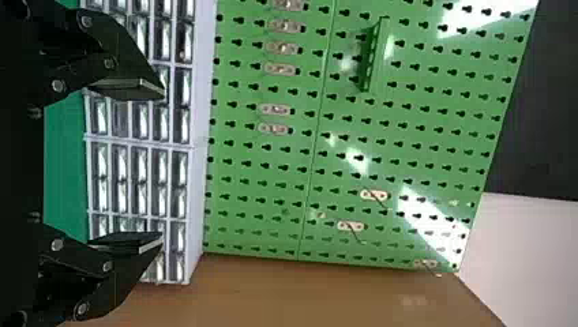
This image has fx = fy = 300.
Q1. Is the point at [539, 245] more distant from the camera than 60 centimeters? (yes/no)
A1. yes

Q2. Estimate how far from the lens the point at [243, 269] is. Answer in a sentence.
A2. That's 87.7 centimeters.

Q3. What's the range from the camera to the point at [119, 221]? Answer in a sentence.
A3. I'd say 68.8 centimeters.

